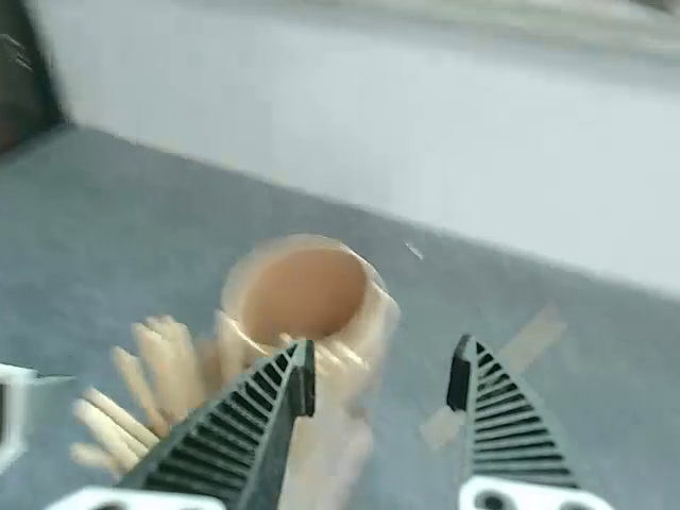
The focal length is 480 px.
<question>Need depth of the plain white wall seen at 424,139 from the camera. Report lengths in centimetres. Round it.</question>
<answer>Approx. 50 centimeters</answer>
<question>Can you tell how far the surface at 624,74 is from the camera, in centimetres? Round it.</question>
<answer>Approx. 39 centimeters</answer>
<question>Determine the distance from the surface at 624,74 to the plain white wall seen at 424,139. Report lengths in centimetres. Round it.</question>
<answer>Approx. 18 centimeters</answer>
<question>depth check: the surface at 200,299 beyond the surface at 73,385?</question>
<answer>Yes</answer>
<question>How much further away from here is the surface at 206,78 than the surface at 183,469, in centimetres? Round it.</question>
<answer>Approx. 50 centimeters</answer>
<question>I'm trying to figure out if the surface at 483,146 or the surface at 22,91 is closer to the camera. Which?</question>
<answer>The surface at 483,146</answer>
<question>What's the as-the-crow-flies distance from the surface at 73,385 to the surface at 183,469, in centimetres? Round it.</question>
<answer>Approx. 38 centimeters</answer>
